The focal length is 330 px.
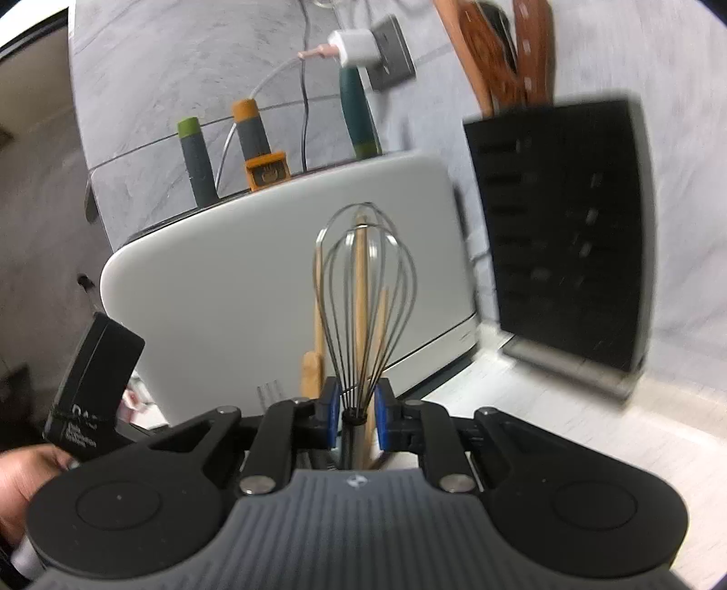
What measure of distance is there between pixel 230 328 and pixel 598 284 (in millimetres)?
307

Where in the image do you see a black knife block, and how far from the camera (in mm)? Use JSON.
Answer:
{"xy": [564, 227], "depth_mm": 234}

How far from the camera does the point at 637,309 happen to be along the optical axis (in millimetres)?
199

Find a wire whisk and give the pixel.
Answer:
[366,291]

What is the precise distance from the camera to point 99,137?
0.888 feet

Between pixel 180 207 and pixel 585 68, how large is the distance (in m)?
0.431

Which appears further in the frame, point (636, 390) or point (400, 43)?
point (400, 43)

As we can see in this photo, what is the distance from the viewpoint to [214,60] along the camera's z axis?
0.317 meters

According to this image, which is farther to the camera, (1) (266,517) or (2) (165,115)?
(2) (165,115)

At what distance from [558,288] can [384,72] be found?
0.339 m

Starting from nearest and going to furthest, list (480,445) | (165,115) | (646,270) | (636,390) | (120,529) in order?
(120,529) < (480,445) < (646,270) < (636,390) < (165,115)

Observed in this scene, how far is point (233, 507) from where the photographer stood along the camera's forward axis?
0.173ft

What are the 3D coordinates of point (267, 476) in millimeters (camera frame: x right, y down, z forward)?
(-18, 33, 61)

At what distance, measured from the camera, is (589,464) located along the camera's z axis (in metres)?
0.057

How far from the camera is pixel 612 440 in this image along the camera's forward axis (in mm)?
241

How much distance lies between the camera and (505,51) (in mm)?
208

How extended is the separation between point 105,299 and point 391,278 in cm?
26.8

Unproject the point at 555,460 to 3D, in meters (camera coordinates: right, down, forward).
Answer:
(0.043, 0.034, 0.061)

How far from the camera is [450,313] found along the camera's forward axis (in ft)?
1.320
